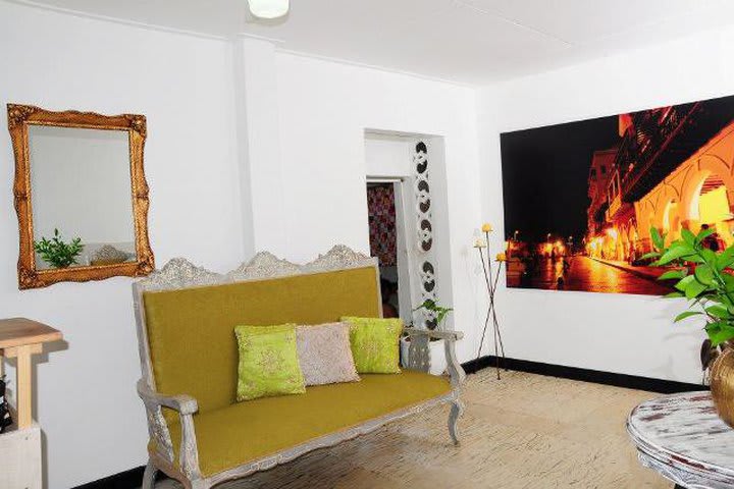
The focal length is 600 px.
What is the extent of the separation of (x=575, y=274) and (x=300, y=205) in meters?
2.44

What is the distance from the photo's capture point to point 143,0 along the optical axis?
3188 millimetres

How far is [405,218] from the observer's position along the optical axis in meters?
5.74

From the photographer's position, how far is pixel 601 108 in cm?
491

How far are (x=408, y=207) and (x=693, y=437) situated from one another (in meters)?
3.82

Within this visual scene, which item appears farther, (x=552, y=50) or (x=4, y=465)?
(x=552, y=50)

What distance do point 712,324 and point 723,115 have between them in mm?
2762

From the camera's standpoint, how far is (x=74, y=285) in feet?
10.8

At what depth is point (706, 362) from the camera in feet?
12.2

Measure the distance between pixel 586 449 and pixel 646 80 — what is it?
9.27 ft

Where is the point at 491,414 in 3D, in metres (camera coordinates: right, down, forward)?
(0.91, 1.24, 4.40)

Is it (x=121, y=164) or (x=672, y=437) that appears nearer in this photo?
(x=672, y=437)

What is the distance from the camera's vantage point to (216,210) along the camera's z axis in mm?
3887

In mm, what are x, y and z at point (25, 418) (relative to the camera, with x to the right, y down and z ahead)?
(-1279, 652, 2260)

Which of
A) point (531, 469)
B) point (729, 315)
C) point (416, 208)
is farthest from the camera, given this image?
point (416, 208)

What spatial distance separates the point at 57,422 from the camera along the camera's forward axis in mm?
3221

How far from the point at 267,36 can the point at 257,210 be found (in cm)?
113

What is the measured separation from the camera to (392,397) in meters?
3.40

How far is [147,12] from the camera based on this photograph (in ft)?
11.0

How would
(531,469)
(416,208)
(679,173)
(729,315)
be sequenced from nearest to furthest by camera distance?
1. (729,315)
2. (531,469)
3. (679,173)
4. (416,208)

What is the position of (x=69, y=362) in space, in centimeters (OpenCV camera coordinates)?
(-162, 64, 328)

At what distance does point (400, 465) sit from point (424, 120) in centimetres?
295

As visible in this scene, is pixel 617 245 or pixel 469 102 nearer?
pixel 617 245
